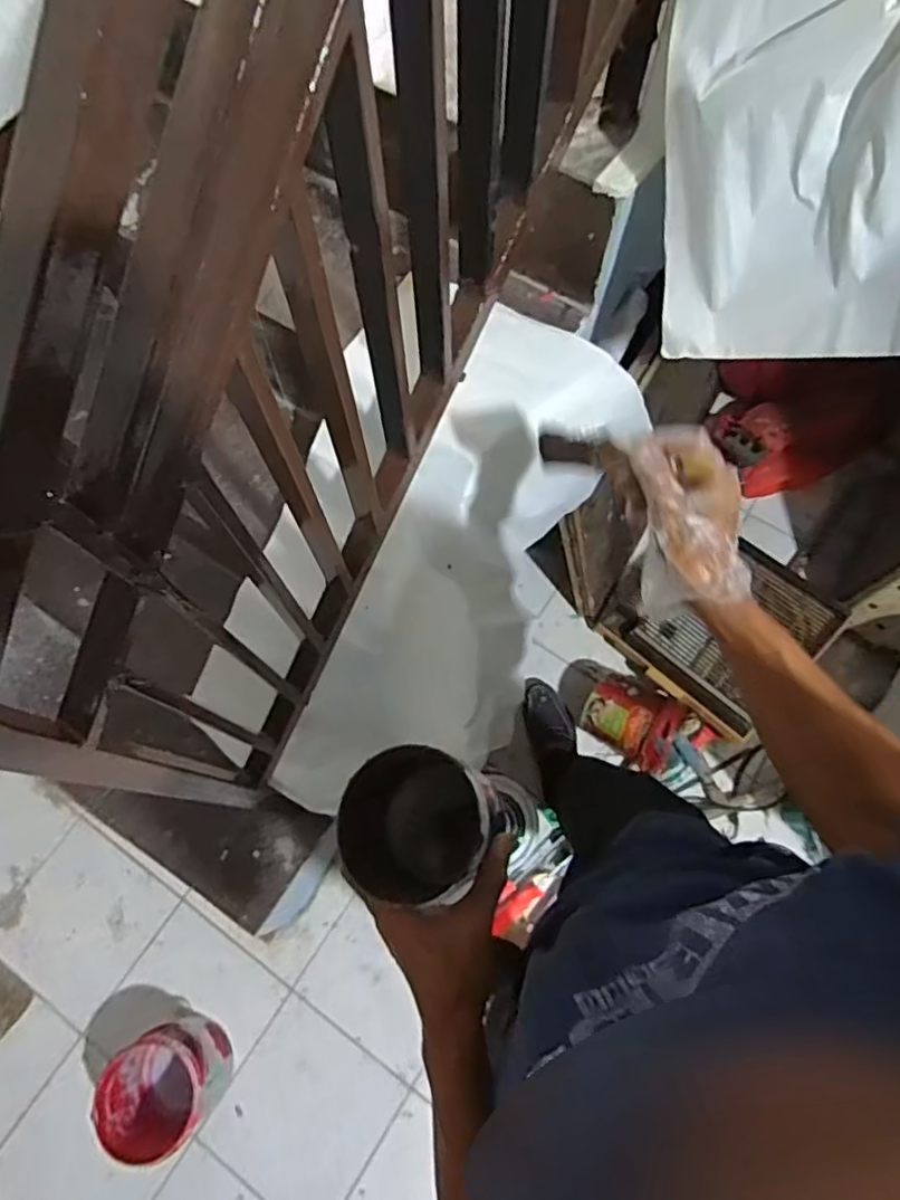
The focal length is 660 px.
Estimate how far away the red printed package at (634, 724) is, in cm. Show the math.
Edge pixels: (585, 702), (673, 742)
Physical span ≈ 20.5 cm
Apparent span = √((673 - 585)² + (742 - 702)²) = 97 px
Depth = focal length × physical span / apparent span = 660 × 20.5 / 97 = 139.5 cm
